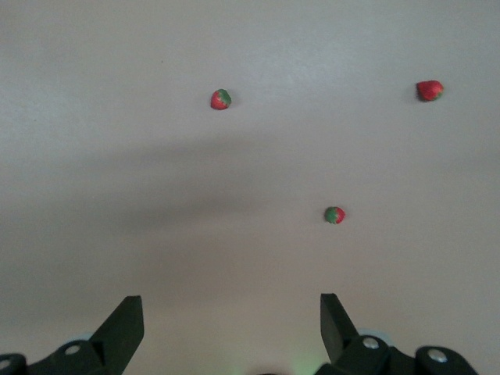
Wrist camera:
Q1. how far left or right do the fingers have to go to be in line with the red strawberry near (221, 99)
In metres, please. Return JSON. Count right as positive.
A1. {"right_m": -0.04}

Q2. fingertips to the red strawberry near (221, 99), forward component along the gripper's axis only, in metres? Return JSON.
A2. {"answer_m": 0.34}

